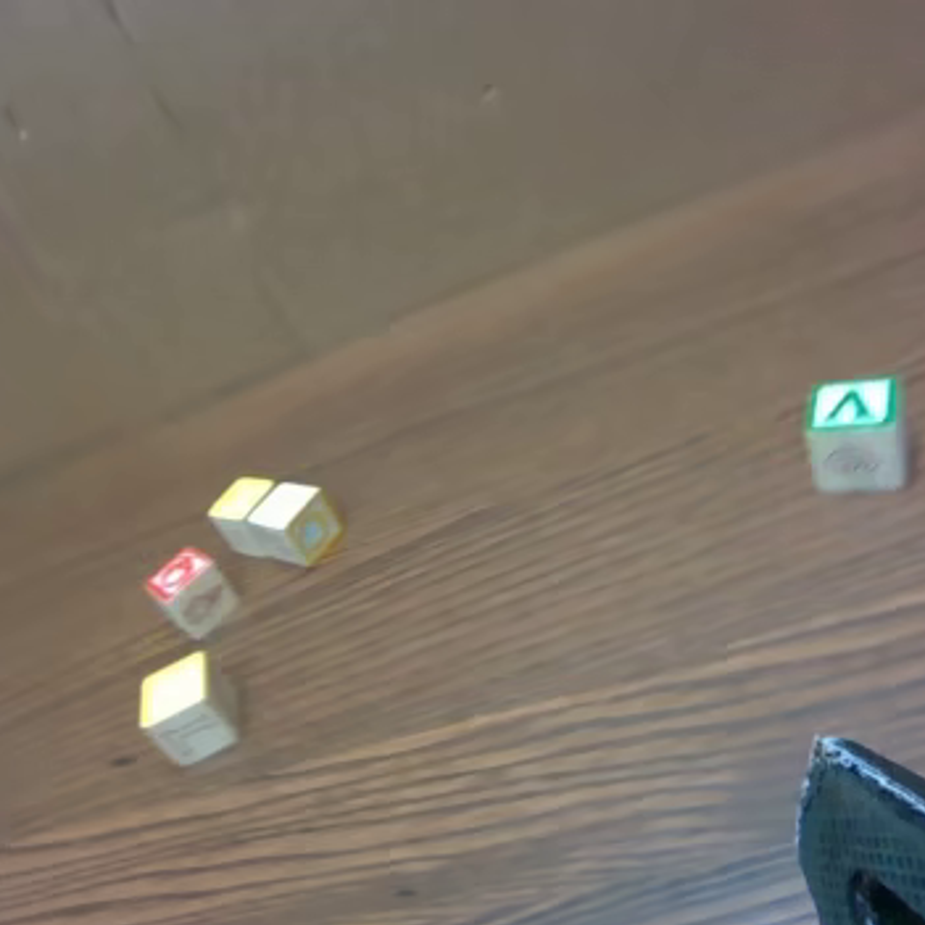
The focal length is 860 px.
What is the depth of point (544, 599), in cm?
34.8
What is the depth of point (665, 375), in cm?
43.0
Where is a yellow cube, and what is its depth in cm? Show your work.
Location: (188, 710)
Opposite edges: (165, 667), (208, 755)
Size in the image = sqrt((208 - 165)**2 + (755 - 667)**2) = 98 px
Actual size ~ 4.1 cm
Depth = focal length * actual size / size in the image = 860 * 4.1 / 98 = 36.0 cm
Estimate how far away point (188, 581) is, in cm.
42.1
